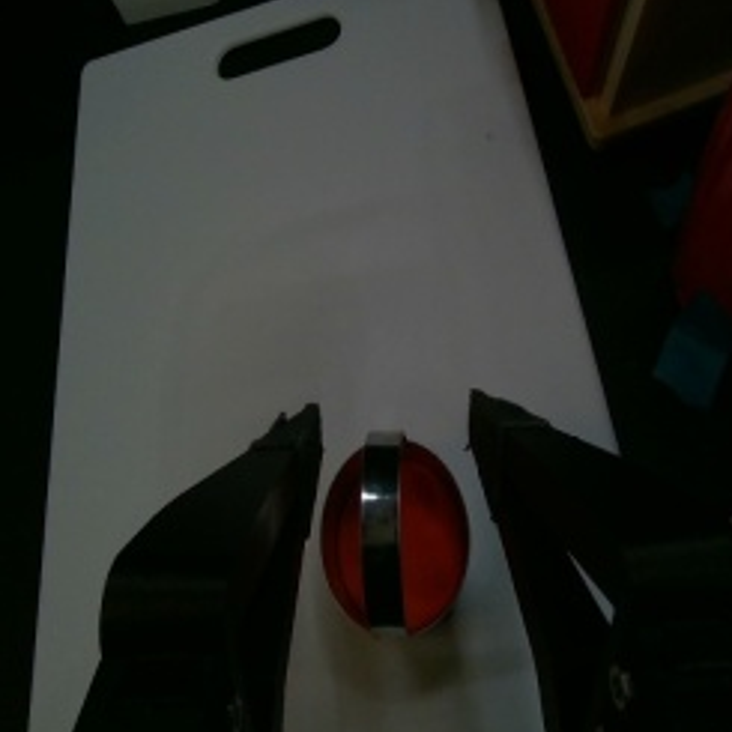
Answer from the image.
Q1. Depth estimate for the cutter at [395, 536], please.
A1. about 13.8 cm

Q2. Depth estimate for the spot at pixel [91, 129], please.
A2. about 29.0 cm

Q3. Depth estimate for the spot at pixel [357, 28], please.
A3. about 28.0 cm

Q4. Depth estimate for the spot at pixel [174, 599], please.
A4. about 7.1 cm

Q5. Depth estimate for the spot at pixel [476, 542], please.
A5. about 19.4 cm

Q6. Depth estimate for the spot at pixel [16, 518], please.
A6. about 22.8 cm

